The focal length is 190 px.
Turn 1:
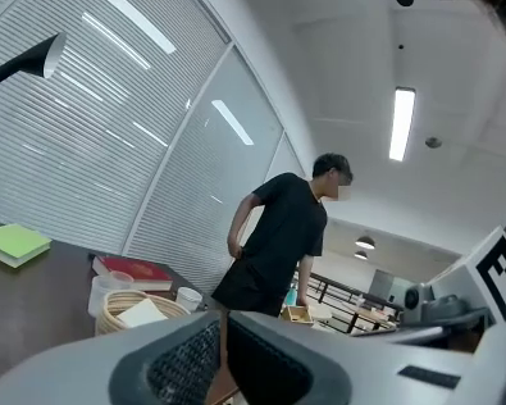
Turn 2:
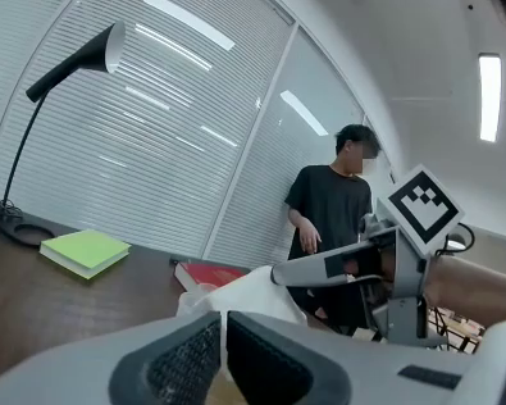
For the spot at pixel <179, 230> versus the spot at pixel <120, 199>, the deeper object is the spot at pixel <179, 230>.
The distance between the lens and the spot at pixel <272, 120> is 1.103 m.
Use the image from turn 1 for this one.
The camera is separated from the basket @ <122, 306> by 0.319 m.
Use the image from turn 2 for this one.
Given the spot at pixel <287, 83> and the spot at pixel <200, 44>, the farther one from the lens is the spot at pixel <287, 83>.
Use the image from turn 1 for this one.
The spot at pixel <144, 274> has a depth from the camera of 0.580 m.
